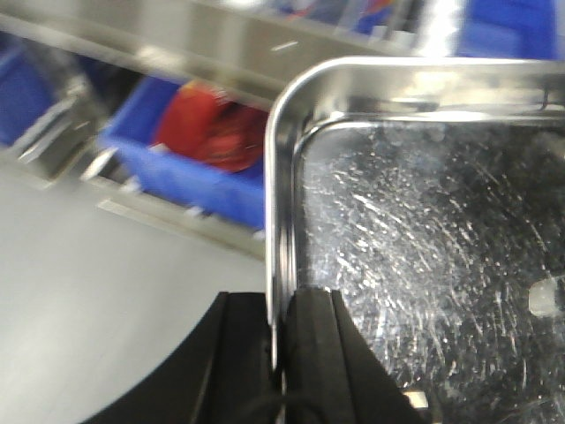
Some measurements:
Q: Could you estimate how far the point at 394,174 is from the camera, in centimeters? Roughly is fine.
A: About 14 cm.
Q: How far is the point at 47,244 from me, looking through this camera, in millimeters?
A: About 992 mm.
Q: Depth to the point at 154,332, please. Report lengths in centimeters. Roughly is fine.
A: About 103 cm.
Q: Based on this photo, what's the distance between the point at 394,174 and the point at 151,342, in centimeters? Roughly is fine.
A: About 100 cm.
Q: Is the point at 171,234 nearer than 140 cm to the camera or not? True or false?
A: True.
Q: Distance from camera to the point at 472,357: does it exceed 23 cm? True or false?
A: False.
